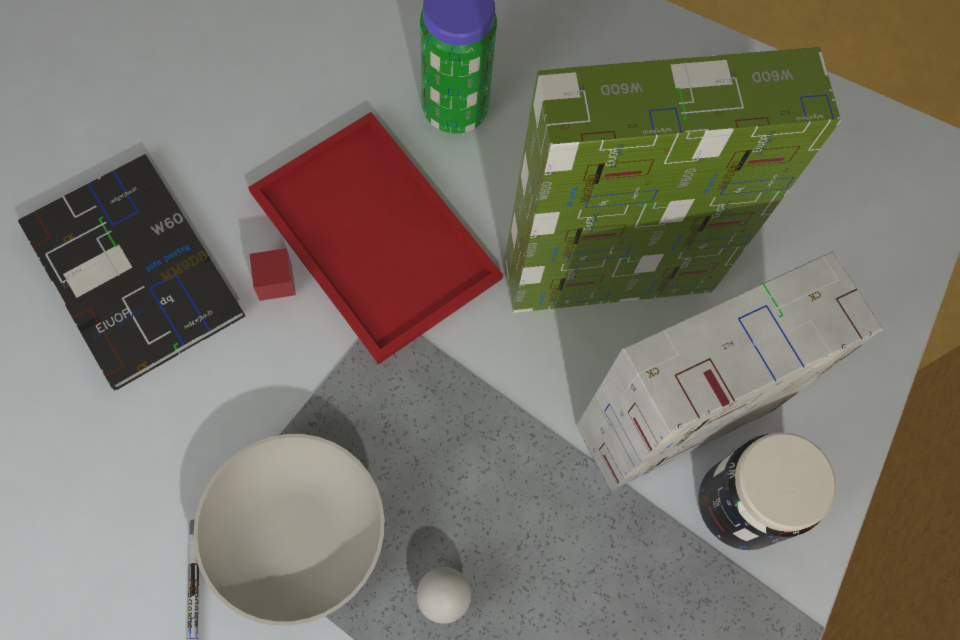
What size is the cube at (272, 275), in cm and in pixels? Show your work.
Actual size: about 4.0 cm
Opposite edges: (269, 251), (275, 297)
Size in the image = sqrt((275 - 269)^2 + (297 - 251)^2) = 46 px
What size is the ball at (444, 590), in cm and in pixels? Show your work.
Actual size: about 4.2 cm
Opposite edges: (444, 567), (444, 623)
Size in the image = 623 - 567 = 56 px
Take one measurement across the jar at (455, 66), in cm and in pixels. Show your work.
Actual size: about 6.1 cm
Opposite edges: (421, 66), (492, 66)
Size in the image = 492 - 421 = 71 px
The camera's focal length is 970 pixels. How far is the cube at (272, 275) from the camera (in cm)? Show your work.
Depth = focal length * actual size / size in the image = 970 * 4.0 / 46 = 84.3 cm
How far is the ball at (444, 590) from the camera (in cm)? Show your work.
Depth = focal length * actual size / size in the image = 970 * 4.2 / 56 = 72.8 cm
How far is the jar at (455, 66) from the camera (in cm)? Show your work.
Depth = focal length * actual size / size in the image = 970 * 6.1 / 71 = 83.3 cm
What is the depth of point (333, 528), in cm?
78.9
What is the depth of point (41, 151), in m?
0.899
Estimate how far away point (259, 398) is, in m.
0.829
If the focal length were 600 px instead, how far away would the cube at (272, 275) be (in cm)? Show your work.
Depth = focal length * actual size / size in the image = 600 * 4.0 / 46 = 52.2 cm
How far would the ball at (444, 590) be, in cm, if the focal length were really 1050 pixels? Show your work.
Depth = focal length * actual size / size in the image = 1050 * 4.2 / 56 = 78.8 cm
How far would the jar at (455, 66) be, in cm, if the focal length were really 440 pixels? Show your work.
Depth = focal length * actual size / size in the image = 440 * 6.1 / 71 = 37.8 cm
